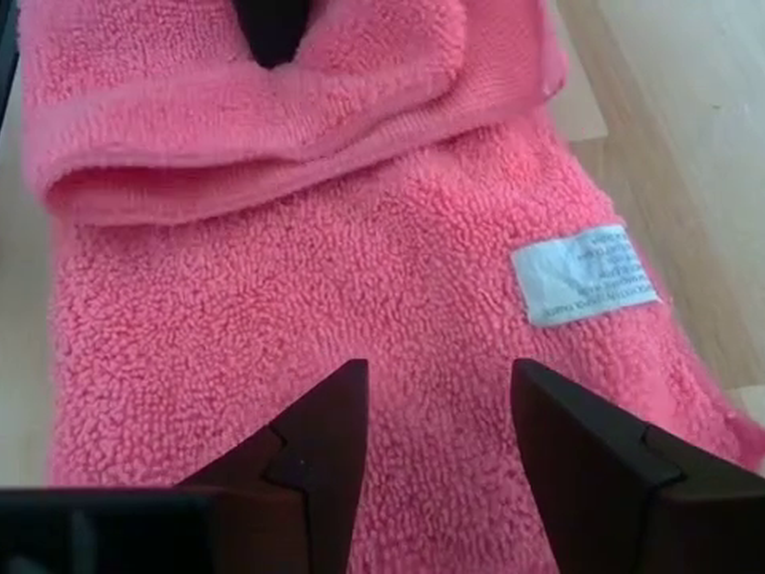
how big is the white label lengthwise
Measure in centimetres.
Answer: About 2.8 centimetres.
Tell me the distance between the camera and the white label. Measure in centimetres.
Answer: It's about 11.6 centimetres away.
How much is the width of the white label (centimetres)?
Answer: About 1.9 centimetres across.
